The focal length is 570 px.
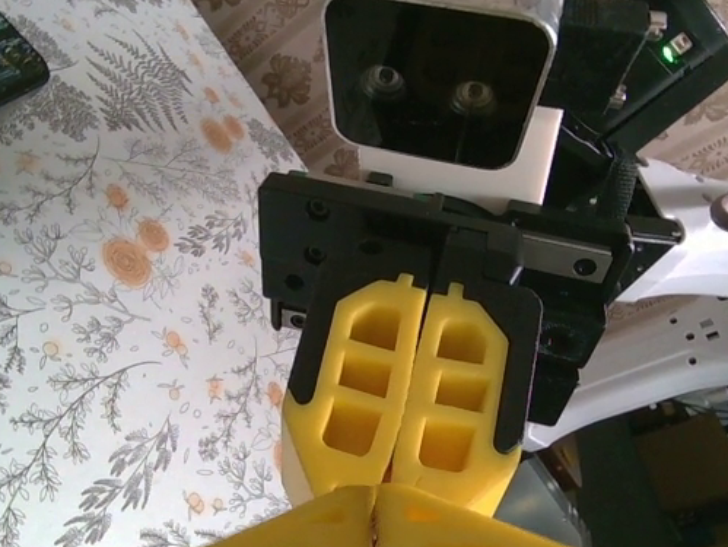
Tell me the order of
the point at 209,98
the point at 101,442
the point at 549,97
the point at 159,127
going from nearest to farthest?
1. the point at 549,97
2. the point at 101,442
3. the point at 159,127
4. the point at 209,98

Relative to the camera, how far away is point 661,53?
177 mm

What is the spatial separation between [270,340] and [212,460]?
0.455ft

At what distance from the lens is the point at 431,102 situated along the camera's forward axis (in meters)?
0.120

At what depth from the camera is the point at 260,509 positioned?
0.411 meters

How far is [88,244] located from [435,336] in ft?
1.114

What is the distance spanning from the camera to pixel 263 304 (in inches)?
20.68

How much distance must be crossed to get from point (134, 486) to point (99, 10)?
0.422m

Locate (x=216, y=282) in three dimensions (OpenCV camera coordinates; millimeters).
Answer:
(-126, 8, 486)

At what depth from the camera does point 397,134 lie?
132mm

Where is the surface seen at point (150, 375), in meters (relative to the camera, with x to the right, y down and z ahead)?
(-0.146, 0.070, 0.386)

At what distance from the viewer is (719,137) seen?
65.5 cm

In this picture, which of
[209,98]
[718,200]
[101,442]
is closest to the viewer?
[718,200]

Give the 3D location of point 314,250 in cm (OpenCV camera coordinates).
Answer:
(-1.4, -0.6, 16.2)

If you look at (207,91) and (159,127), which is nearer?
(159,127)

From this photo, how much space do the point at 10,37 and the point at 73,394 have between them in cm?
20.0

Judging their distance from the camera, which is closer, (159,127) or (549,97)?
(549,97)

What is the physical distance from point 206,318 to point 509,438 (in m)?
0.375

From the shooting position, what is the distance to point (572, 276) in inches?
6.27

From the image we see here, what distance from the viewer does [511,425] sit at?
0.117m

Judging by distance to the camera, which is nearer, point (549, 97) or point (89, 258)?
point (549, 97)

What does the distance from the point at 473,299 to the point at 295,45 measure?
2.181 feet

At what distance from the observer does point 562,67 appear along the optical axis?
0.111 m
